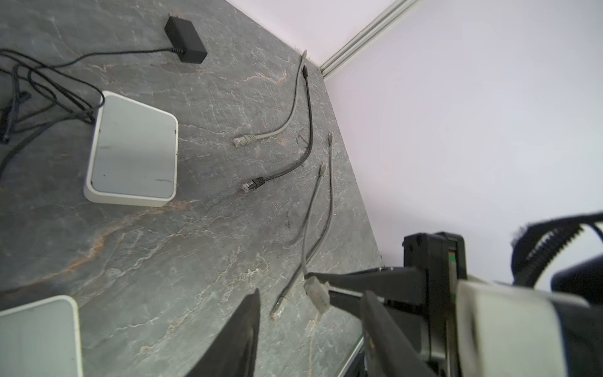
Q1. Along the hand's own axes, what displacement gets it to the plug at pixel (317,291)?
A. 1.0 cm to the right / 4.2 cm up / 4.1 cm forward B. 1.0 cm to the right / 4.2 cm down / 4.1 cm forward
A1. B.

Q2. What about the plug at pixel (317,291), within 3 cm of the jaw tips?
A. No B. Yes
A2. A.

